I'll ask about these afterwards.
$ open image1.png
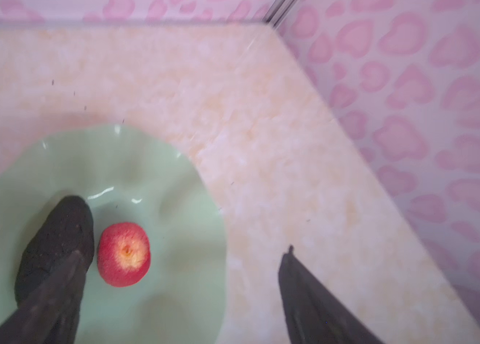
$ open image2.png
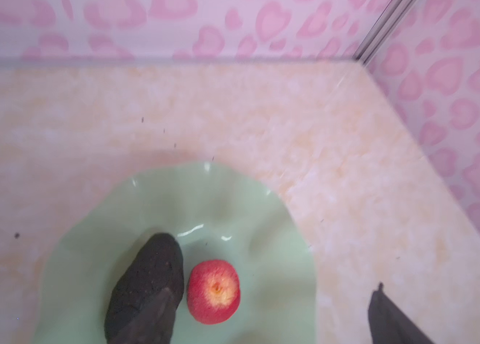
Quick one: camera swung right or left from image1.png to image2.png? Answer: Left.
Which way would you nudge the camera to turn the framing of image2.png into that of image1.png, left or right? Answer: Right.
